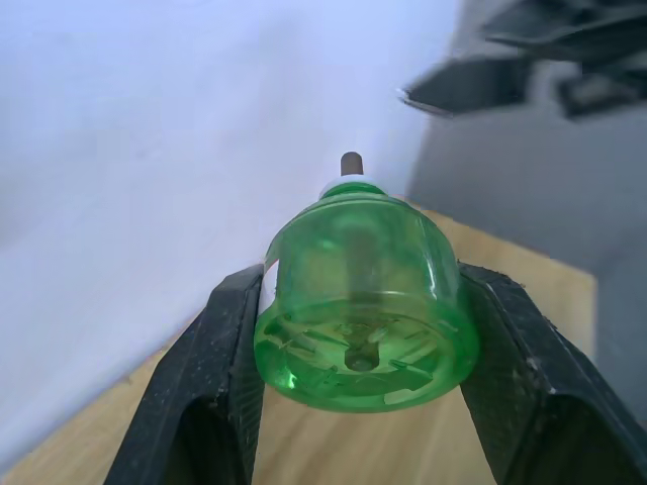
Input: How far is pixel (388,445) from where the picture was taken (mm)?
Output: about 240 millimeters
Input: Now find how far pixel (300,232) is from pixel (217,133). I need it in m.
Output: about 0.195 meters
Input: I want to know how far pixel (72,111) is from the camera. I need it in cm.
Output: about 17.2 centimeters
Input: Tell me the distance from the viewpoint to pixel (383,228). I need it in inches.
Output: about 3.0 inches
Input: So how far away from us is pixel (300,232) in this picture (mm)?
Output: about 79 millimeters
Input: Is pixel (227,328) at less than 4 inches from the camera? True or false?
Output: true
